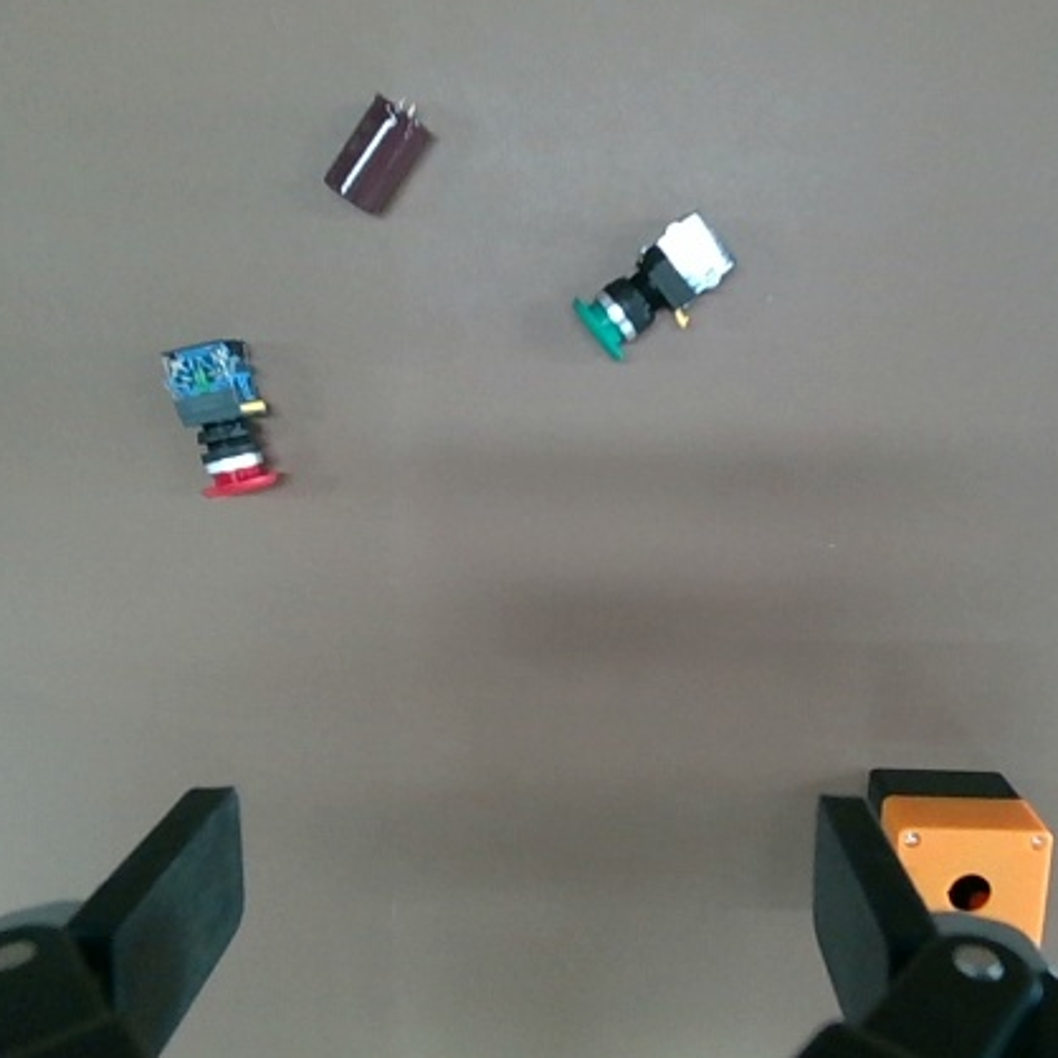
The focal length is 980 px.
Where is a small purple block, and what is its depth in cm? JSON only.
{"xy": [388, 140], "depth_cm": 47.7}
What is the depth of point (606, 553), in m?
0.532
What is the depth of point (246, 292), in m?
0.513
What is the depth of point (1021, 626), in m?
0.533
